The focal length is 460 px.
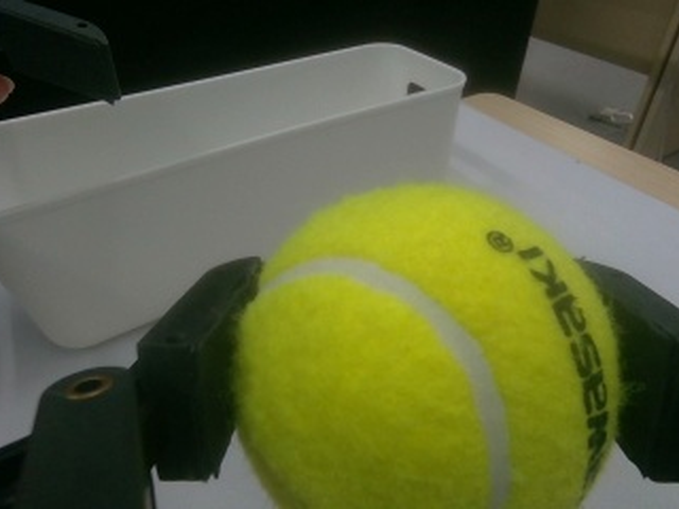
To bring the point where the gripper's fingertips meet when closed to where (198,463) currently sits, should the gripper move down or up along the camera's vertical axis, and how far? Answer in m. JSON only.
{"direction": "down", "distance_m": 0.025}

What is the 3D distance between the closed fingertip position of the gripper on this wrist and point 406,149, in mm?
192

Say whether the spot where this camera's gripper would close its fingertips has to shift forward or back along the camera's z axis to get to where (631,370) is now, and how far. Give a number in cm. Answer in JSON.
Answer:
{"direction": "back", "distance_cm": 3.8}

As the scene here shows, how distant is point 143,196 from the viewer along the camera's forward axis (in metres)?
0.22

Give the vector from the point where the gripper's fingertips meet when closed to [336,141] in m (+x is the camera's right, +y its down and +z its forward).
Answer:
(-0.018, -0.069, 0.144)

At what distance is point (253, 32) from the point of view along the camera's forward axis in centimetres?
93.6

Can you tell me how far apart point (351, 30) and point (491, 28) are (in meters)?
0.41

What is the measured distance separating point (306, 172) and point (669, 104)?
1.69 m

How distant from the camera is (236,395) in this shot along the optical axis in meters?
0.07

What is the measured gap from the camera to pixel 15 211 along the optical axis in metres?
0.19

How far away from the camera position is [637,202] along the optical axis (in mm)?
343

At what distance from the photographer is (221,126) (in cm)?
31.1

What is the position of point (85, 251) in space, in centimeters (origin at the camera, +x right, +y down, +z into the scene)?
(-11.6, -0.1, 21.9)

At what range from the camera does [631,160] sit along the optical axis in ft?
1.43

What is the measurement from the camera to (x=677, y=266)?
286mm

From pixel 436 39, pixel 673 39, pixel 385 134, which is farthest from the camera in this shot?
pixel 673 39

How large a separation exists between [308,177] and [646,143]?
1724 mm

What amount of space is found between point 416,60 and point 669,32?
1.47m

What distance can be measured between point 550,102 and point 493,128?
6.352ft

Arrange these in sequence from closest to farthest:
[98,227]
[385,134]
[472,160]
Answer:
[98,227], [385,134], [472,160]

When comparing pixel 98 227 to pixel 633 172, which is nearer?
pixel 98 227

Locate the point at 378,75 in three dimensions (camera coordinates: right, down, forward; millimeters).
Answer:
(30, -137, 350)

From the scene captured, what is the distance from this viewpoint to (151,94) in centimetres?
28.2

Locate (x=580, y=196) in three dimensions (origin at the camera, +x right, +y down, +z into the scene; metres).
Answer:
(0.191, -0.046, 0.353)

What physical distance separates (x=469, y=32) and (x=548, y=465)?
1288mm

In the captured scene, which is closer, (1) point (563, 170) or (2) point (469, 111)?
(1) point (563, 170)

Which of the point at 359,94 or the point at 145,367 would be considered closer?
the point at 145,367
